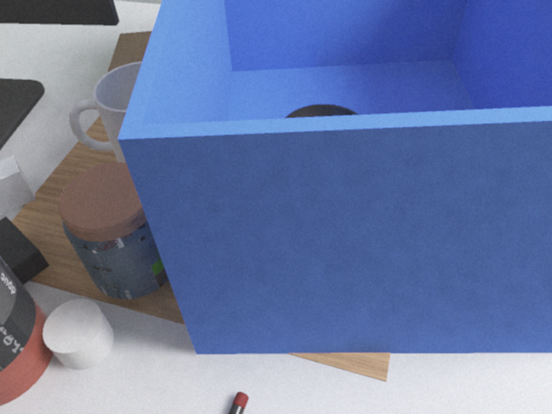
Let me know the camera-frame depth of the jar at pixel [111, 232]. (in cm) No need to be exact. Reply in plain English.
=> Approximately 33 centimeters.
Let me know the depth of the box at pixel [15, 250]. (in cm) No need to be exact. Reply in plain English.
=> Approximately 41 centimeters.
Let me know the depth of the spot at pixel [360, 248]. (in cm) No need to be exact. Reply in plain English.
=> Approximately 27 centimeters.
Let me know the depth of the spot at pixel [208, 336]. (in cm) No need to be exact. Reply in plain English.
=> Approximately 35 centimeters.
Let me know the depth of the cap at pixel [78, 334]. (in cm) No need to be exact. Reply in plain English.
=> Approximately 35 centimeters.
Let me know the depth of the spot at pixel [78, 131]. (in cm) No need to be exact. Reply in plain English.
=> Approximately 48 centimeters.
